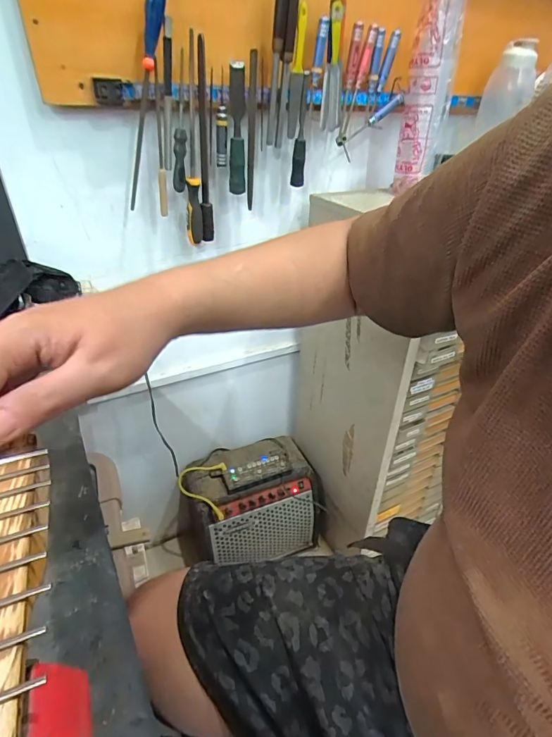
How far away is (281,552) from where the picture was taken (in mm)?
1075

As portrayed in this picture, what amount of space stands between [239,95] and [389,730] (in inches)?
32.47

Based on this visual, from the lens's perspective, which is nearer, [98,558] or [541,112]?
[541,112]

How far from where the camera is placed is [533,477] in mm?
248

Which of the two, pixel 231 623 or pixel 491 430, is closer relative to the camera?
pixel 491 430

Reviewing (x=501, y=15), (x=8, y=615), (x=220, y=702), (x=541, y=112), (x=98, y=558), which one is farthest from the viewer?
(x=501, y=15)

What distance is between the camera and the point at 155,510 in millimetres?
993

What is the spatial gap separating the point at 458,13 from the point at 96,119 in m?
0.592

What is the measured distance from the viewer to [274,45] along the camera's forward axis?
2.052 ft

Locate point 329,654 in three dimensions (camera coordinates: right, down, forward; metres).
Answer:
(0.052, 0.277, 0.399)

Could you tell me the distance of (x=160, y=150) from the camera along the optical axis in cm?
65.6

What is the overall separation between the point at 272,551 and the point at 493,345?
36.85 inches

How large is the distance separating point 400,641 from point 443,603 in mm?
63

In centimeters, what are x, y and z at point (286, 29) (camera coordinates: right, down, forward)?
(1.5, -50.8, 61.7)

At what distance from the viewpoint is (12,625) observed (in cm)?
16.1

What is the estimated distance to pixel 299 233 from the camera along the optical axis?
41.1 centimetres

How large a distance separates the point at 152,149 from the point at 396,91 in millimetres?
468

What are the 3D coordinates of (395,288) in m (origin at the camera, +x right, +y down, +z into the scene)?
(0.103, -0.069, 0.354)

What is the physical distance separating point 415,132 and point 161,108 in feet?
1.474

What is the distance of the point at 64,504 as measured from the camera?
0.325 meters

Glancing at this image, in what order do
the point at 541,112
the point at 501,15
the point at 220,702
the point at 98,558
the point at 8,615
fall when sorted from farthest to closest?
the point at 501,15
the point at 220,702
the point at 98,558
the point at 541,112
the point at 8,615

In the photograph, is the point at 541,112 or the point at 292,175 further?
the point at 292,175

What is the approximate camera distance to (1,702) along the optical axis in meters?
0.141
